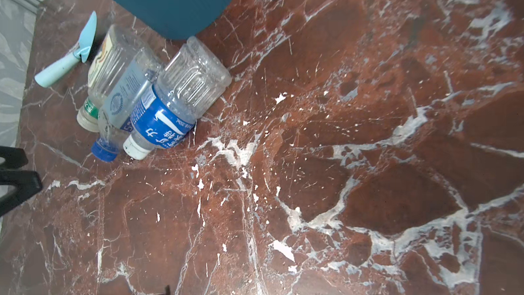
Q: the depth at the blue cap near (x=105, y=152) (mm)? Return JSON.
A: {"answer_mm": 327}
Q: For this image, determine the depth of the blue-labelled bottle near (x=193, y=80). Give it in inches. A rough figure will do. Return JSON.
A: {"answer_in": 10}
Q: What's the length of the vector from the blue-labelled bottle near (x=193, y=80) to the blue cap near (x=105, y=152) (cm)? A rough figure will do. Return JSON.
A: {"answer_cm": 19}
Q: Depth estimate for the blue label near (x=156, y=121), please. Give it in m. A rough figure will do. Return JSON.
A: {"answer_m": 0.26}
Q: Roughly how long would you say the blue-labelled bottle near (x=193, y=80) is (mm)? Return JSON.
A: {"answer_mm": 161}
